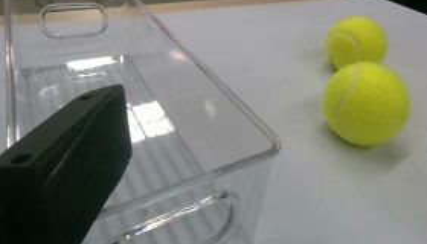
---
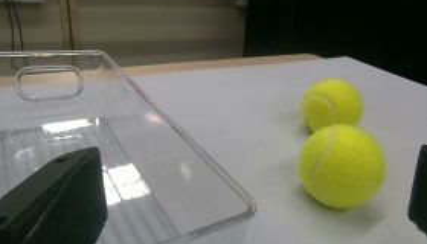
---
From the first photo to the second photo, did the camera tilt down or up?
up
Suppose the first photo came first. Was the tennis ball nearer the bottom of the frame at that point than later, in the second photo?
no
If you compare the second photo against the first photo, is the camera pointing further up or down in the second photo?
up
